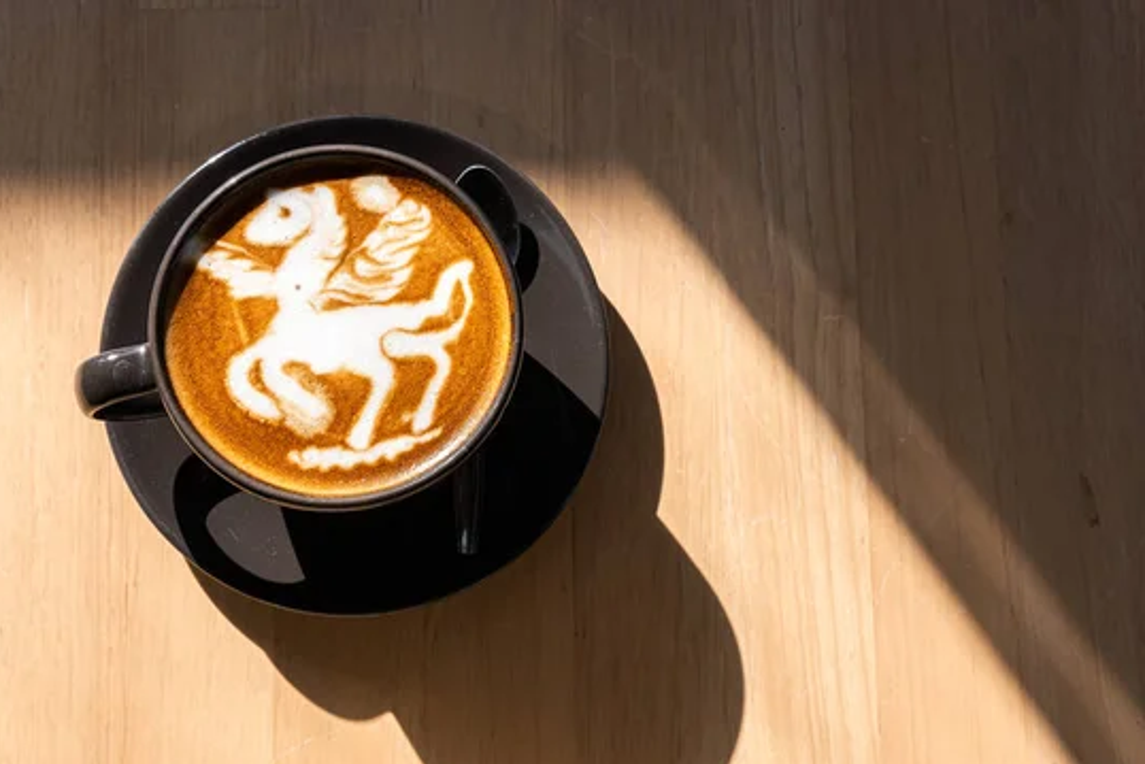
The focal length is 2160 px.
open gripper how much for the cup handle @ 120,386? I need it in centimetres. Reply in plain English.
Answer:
The physical width of the cup handle @ 120,386 comes out to 1.9 cm.
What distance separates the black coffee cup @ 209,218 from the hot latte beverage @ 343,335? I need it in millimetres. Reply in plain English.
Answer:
From the black coffee cup @ 209,218 to the hot latte beverage @ 343,335 it is 50 mm.
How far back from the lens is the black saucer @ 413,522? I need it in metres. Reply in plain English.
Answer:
The black saucer @ 413,522 appears at a camera distance of 0.632 m.
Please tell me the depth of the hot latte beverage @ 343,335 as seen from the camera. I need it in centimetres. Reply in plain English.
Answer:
The camera is separated from the hot latte beverage @ 343,335 by 59.5 cm.
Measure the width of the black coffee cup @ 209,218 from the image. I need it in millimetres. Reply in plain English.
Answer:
The black coffee cup @ 209,218 has a width of 106 mm.
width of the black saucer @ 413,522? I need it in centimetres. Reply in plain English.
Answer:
The true width of the black saucer @ 413,522 is 14.5 cm.
